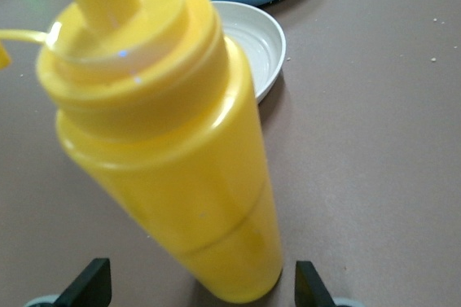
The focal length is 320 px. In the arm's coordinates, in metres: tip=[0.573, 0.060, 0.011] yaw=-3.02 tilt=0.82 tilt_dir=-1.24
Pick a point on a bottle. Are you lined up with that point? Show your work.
Bottle: at (167, 134)
Where the gripper would land, going straight down: (206, 267)
Gap right in the image ≈ 0.025 m (measured parallel to the ground, though from here the point appears left of the landing spot)
Gap up in the image ≈ -0.016 m (measured parallel to the ground, though from here the point appears above the landing spot)
Image right, in the arm's axes = (cos(yaw), sin(yaw)) = (cos(-3.02), sin(-3.02)) = (-0.993, -0.121)
Image up, in the arm's axes = (-sin(yaw), cos(yaw)) = (0.121, -0.993)
Move = gap right · image right + gap up · image up = 0.025 · (-0.993, -0.121) + (-0.016) · (0.121, -0.993) = (-0.027, 0.013) m
Goal = tip + move = (0.573, 0.060) + (-0.027, 0.013) = (0.546, 0.073) m
Distance to move = √((-0.027)² + 0.013²) = 0.030 m
Lined up (within 0.02 m)? 0.030 ≥ 0.02, so no
